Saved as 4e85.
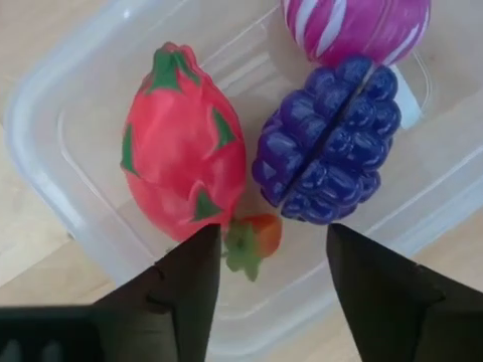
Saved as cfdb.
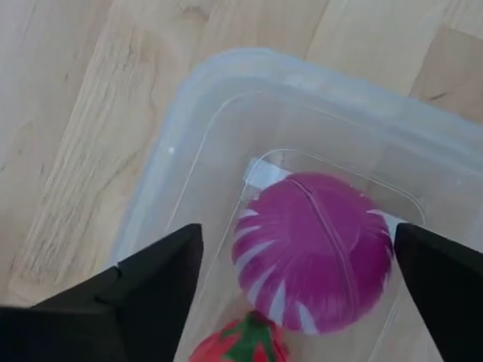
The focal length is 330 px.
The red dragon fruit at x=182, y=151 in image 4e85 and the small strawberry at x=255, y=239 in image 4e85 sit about 6 cm from each other.
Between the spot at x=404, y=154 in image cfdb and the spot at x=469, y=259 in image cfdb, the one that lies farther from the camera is the spot at x=404, y=154 in image cfdb.
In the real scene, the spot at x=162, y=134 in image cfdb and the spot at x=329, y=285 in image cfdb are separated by 10 cm, point to point.
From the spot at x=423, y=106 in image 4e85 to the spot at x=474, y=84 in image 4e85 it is 3 cm.
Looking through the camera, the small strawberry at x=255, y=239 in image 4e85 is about 15 cm away.
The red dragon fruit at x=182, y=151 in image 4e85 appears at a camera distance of 11 cm.
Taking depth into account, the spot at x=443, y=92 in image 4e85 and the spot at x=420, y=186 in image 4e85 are 5 cm apart.
